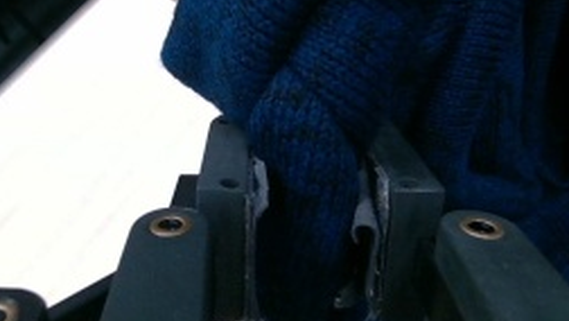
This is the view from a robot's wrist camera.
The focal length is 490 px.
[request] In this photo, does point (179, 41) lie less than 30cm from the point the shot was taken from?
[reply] yes
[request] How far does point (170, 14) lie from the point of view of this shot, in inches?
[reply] 14.3in
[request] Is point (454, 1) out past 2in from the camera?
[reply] yes
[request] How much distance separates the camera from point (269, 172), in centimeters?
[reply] 8.7cm
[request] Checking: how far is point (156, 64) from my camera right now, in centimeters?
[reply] 33.4cm
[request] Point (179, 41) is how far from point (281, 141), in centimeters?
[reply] 5.3cm
